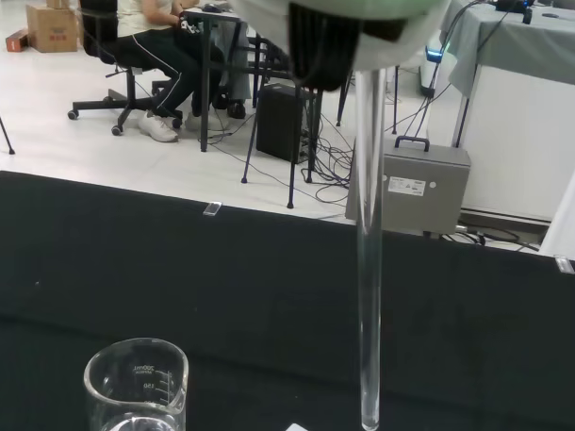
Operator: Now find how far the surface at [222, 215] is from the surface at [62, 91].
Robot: 3.59 metres.
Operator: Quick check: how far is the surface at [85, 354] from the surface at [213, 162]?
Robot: 2.61 metres.
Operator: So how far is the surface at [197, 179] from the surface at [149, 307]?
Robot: 2.31 metres.
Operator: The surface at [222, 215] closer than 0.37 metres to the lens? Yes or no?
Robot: No.
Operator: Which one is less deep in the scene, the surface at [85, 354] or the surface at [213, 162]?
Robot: The surface at [85, 354].
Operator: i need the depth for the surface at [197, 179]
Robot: 2.89 metres.
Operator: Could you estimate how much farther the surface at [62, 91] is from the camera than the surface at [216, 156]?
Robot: 0.80 metres.
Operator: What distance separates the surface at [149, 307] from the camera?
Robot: 0.62 metres.
